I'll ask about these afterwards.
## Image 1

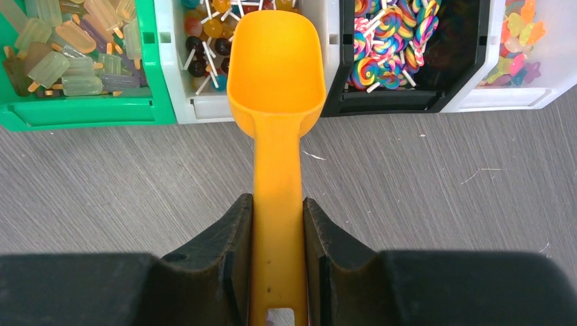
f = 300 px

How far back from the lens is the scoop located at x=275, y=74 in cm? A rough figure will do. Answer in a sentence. The distance from the camera to the scoop located at x=275, y=74 comes out to 18 centimeters.
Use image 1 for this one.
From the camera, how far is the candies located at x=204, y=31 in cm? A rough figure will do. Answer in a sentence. The candies located at x=204, y=31 are at a depth of 23 centimeters.
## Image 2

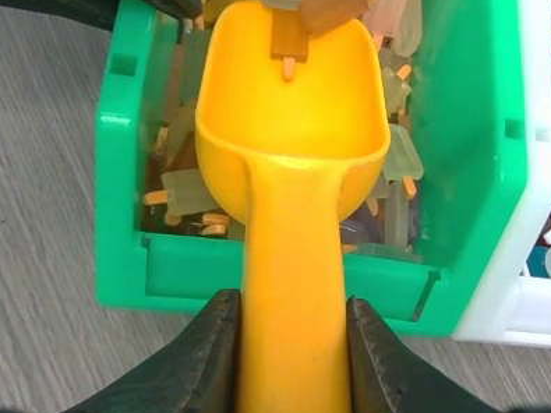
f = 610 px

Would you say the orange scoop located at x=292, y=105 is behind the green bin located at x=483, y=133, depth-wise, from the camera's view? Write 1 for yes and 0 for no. 1
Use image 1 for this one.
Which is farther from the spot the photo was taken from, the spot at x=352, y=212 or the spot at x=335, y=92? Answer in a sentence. From the camera's viewpoint, the farther of the spot at x=352, y=212 and the spot at x=335, y=92 is the spot at x=352, y=212.
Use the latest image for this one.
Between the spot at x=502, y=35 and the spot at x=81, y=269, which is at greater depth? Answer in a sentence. Of the spot at x=502, y=35 and the spot at x=81, y=269, the one with the larger depth is the spot at x=81, y=269.
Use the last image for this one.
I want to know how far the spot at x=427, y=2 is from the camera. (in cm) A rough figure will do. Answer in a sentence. The camera sees the spot at x=427, y=2 at a depth of 24 centimeters.
